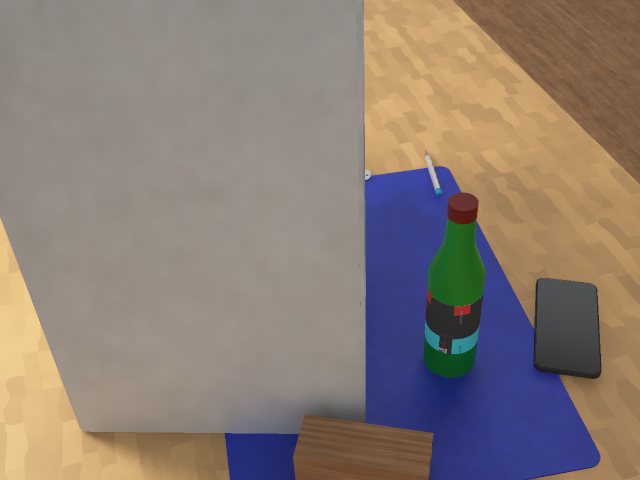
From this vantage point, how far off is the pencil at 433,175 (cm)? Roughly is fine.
about 122 cm
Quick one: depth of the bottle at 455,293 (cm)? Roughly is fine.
about 85 cm
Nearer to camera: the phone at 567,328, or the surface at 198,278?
the surface at 198,278
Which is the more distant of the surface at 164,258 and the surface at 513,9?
the surface at 513,9
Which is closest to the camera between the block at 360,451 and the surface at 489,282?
the block at 360,451
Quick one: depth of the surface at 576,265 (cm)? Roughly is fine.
about 107 cm
